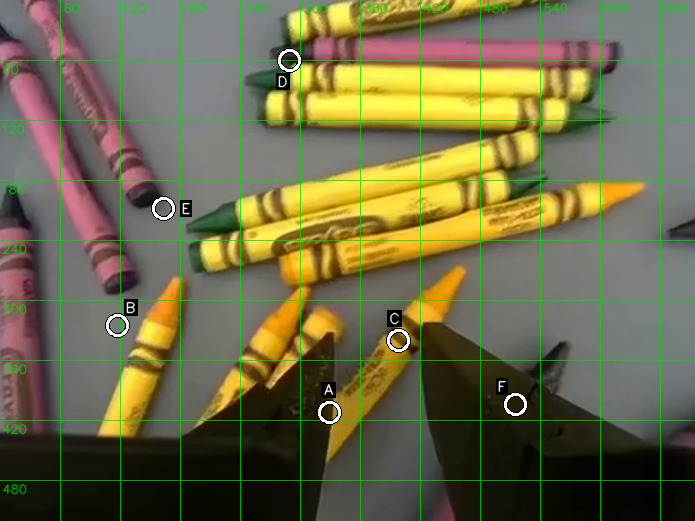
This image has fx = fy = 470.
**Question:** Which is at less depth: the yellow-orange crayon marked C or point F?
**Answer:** Point F is in front.

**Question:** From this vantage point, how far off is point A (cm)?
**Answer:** 9.2 cm from the camera.

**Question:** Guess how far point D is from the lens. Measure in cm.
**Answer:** The depth is 12.9 cm.

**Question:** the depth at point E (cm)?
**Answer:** About 12.3 cm.

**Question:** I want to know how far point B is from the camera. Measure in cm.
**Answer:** Roughly 11.6 cm from the viewpoint.

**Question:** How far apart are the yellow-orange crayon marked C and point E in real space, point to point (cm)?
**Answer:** That's roughly 7.0 cm.

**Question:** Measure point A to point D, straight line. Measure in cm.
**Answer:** I'd say 9.4 cm.

